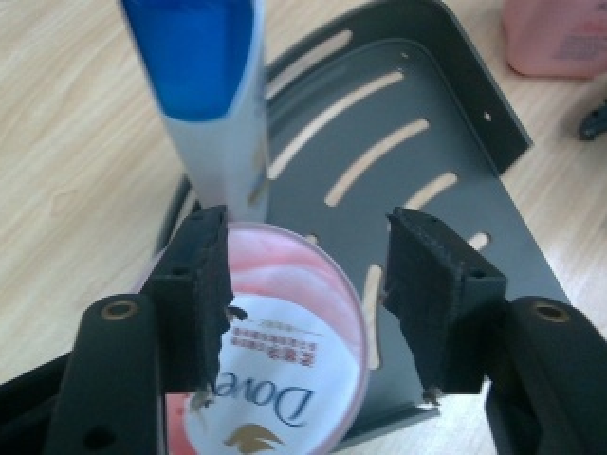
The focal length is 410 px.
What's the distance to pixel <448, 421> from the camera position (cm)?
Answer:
Roughly 21.2 centimetres
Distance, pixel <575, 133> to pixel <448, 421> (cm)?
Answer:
Roughly 19.4 centimetres
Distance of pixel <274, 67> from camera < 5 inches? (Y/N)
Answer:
N
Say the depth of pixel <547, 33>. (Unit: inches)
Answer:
Roughly 9.6 inches
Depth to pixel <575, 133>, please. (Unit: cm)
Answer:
Roughly 27.1 centimetres
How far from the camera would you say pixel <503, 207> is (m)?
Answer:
Roughly 0.251 metres
